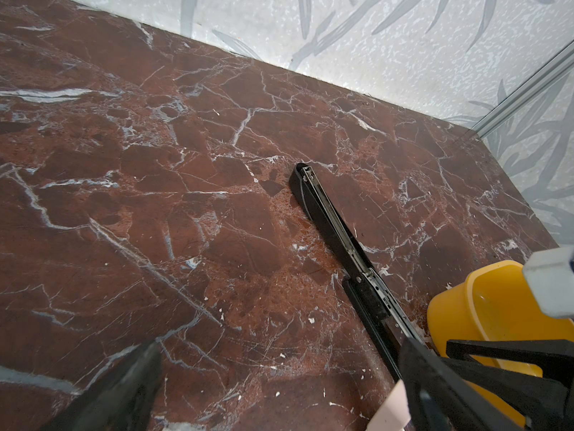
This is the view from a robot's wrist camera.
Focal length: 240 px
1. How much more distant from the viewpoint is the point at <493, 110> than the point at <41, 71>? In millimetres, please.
444 mm
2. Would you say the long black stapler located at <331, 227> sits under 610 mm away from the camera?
yep
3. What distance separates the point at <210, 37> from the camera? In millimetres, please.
426 mm
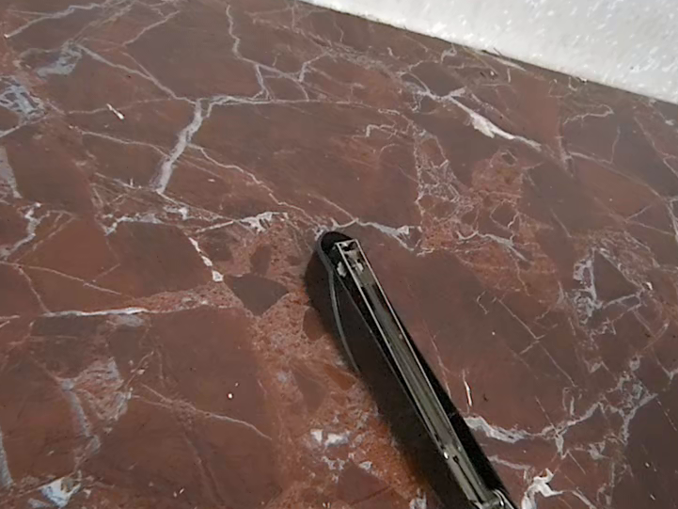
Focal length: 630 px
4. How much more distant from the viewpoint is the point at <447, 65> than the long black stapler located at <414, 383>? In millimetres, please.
255 mm
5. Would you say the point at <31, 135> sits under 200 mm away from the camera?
nope
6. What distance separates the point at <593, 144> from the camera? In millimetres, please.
560 mm
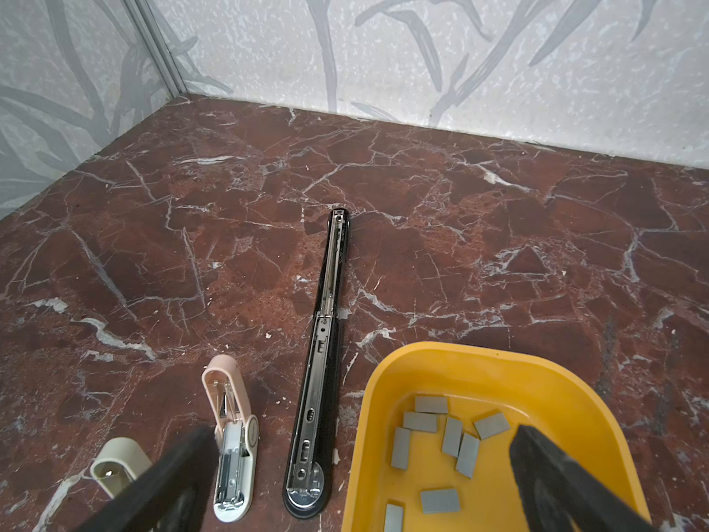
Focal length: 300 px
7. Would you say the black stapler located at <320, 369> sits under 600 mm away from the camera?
yep
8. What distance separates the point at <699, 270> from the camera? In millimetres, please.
319 mm
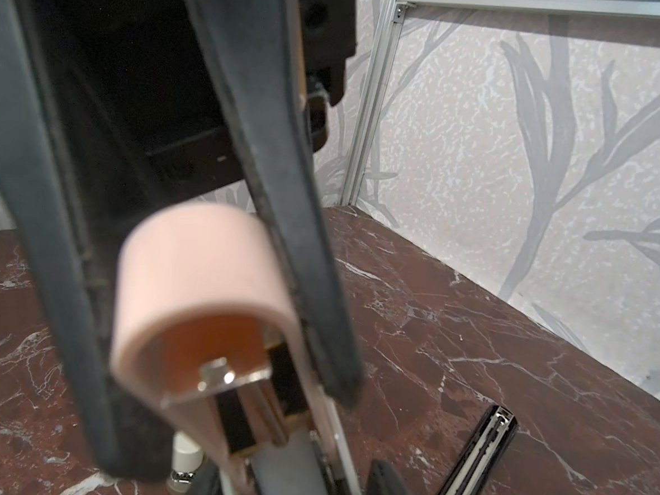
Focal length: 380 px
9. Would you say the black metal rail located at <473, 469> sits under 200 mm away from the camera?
nope
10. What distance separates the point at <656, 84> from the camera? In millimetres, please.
510 mm
